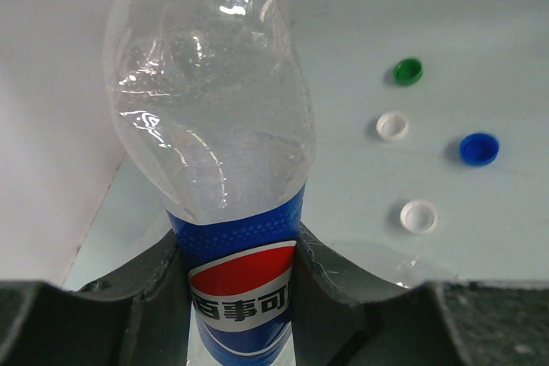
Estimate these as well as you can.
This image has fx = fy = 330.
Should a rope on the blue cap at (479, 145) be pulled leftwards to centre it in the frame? yes
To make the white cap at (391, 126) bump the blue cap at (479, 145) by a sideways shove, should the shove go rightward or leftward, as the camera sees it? rightward
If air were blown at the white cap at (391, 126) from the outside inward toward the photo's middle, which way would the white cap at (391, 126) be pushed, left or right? left
